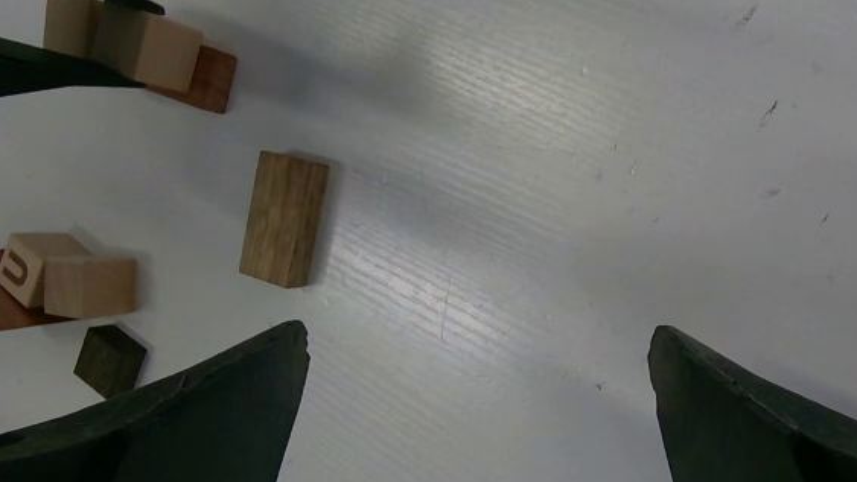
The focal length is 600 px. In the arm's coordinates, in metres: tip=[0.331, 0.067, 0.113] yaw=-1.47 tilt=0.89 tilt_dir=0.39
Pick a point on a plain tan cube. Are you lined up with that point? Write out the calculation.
Plain tan cube: pixel (87, 288)
Going straight down, the gripper lands at: (570, 300)
Gap right in the picture ~ -0.242 m
Gap up in the picture ~ 0.000 m
Picture right, in the arm's axes = (cos(yaw), sin(yaw)) = (cos(-1.47), sin(-1.47)) = (0.101, -0.995)
Picture up, in the arm's axes = (-sin(yaw), cos(yaw)) = (0.995, 0.101)
Move = gap right * picture right + gap up * picture up = -0.242 * (0.101, -0.995) + 0.000 * (0.995, 0.101) = (-0.024, 0.241) m
Goal = tip + move = (0.331, 0.067) + (-0.024, 0.241) = (0.307, 0.308) m
Length of the move = sqrt((-0.024)**2 + 0.241**2) = 0.242 m
Lined up (within 0.02 m)? 0.242 >= 0.02, so no
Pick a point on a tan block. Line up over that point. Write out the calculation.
Tan block: pixel (70, 15)
Going straight down, the gripper lands at: (570, 300)
Gap right in the picture ~ -0.218 m
Gap up in the picture ~ 0.126 m
Picture right, in the arm's axes = (cos(yaw), sin(yaw)) = (cos(-1.47), sin(-1.47)) = (0.101, -0.995)
Picture up, in the arm's axes = (-sin(yaw), cos(yaw)) = (0.995, 0.101)
Move = gap right * picture right + gap up * picture up = -0.218 * (0.101, -0.995) + 0.126 * (0.995, 0.101) = (0.103, 0.230) m
Goal = tip + move = (0.331, 0.067) + (0.103, 0.230) = (0.434, 0.297) m
Length of the move = sqrt(0.103**2 + 0.230**2) = 0.252 m
Lined up before the move (within 0.02 m)? 0.252 >= 0.02, so no
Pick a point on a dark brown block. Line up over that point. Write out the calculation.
Dark brown block: pixel (111, 356)
Going straight down, the gripper lands at: (570, 300)
Gap right in the picture ~ -0.245 m
Gap up in the picture ~ -0.038 m
Picture right, in the arm's axes = (cos(yaw), sin(yaw)) = (cos(-1.47), sin(-1.47)) = (0.101, -0.995)
Picture up, in the arm's axes = (-sin(yaw), cos(yaw)) = (0.995, 0.101)
Move = gap right * picture right + gap up * picture up = -0.245 * (0.101, -0.995) + (-0.038) * (0.995, 0.101) = (-0.063, 0.240) m
Goal = tip + move = (0.331, 0.067) + (-0.063, 0.240) = (0.268, 0.307) m
Length of the move = sqrt((-0.063)**2 + 0.240**2) = 0.248 m
Lined up before the move (within 0.02 m)? 0.248 >= 0.02, so no
